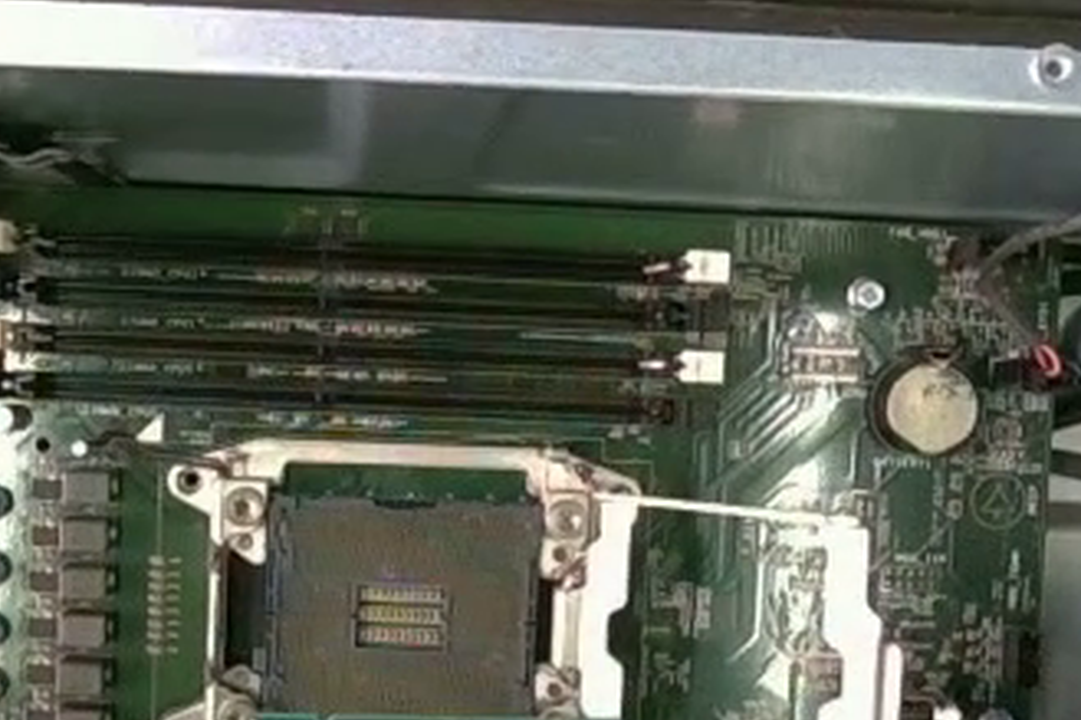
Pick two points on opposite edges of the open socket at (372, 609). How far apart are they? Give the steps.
True span ≈ 8.6 cm
Edge pixels: (211, 605), (612, 616)
Span in pixels = √((612 - 211)² + (616 - 605)²) = 401 px
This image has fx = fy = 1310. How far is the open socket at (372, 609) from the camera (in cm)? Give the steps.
Depth = focal length · true span / span in pixels = 1310 · 8.6 / 401 = 28.1 cm
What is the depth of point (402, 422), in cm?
28.6
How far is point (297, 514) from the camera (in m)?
0.28
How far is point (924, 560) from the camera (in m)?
0.29
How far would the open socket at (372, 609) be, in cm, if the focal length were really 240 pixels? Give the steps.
Depth = focal length · true span / span in pixels = 240 · 8.6 / 401 = 5.1 cm
